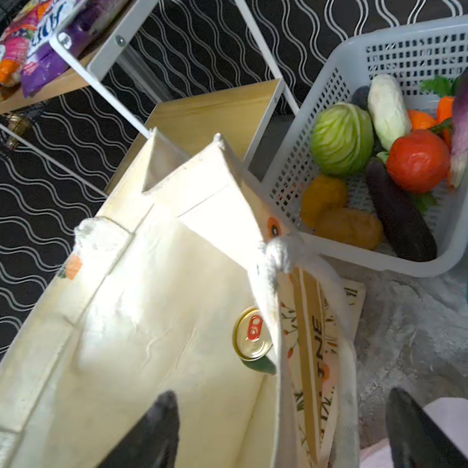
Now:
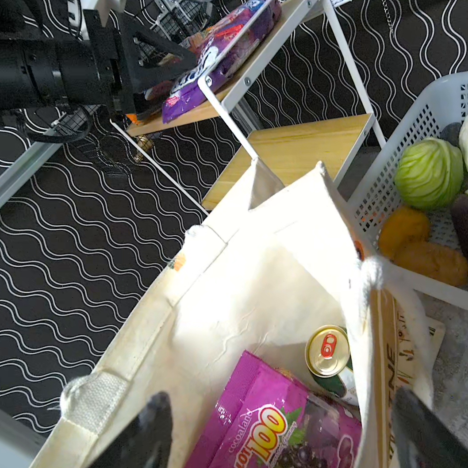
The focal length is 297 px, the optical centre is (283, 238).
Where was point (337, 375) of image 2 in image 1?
[265, 355]
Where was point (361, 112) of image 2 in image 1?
[271, 78]
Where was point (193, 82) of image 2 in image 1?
[47, 41]
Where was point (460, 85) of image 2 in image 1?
[365, 47]
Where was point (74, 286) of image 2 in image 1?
out of view
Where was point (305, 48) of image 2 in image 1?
[207, 6]
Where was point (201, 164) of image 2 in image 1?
[105, 145]
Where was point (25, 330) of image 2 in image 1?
out of view
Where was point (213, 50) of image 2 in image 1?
out of view
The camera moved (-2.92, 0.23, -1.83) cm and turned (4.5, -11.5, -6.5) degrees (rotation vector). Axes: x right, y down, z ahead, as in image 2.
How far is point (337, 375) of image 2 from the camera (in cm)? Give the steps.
In image 1: (265, 355)
Lens distortion: small, but non-square pixels can throw off triangulation
Depth ≈ 30.8 cm
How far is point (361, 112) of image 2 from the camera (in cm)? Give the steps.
In image 1: (271, 78)
Lens distortion: small, but non-square pixels can throw off triangulation
Depth ≈ 64.8 cm
